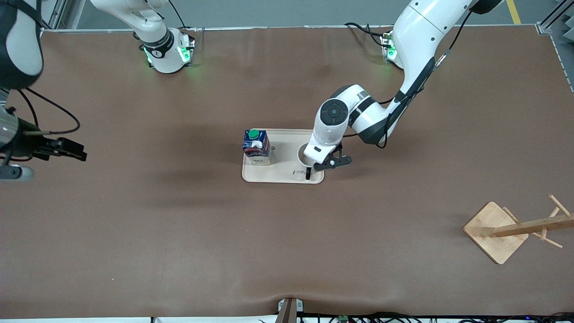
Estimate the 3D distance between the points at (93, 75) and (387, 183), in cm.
131.7
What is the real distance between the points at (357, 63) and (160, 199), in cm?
97.8
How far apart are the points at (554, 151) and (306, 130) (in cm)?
94.5
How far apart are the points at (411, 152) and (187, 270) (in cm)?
91.8
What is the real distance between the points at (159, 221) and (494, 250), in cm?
115.7
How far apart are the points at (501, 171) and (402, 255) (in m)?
0.509
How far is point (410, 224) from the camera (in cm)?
103.8
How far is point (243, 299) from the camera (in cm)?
95.4
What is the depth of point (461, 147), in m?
1.138
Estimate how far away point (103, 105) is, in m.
1.232
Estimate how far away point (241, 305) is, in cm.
94.9
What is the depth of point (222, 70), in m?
1.285
